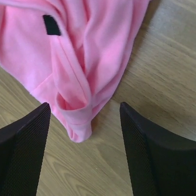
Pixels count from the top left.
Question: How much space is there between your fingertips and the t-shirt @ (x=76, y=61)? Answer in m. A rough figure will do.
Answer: approximately 0.04m

